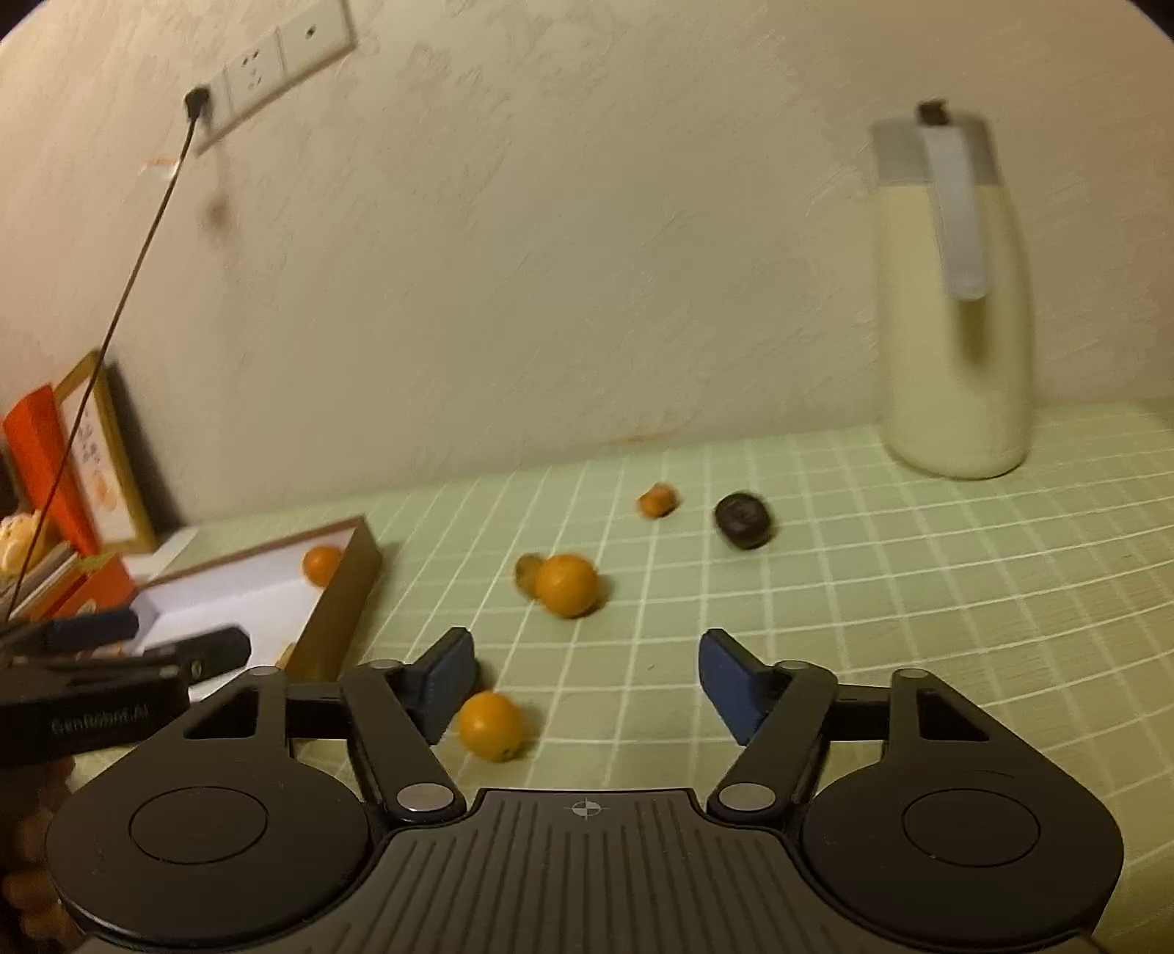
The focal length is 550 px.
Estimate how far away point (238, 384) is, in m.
0.595
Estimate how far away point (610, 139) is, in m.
0.397
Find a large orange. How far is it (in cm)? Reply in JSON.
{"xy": [569, 581], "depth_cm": 32.5}
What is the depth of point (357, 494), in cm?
64.3
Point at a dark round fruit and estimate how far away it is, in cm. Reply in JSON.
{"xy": [743, 518], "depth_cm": 34.6}
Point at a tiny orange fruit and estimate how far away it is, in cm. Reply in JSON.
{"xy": [491, 726], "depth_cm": 24.3}
